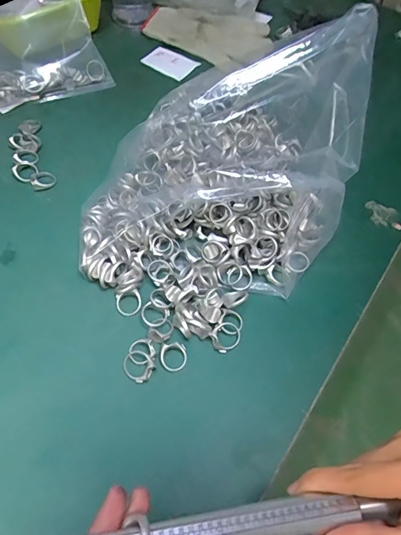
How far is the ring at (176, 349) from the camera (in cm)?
37.0
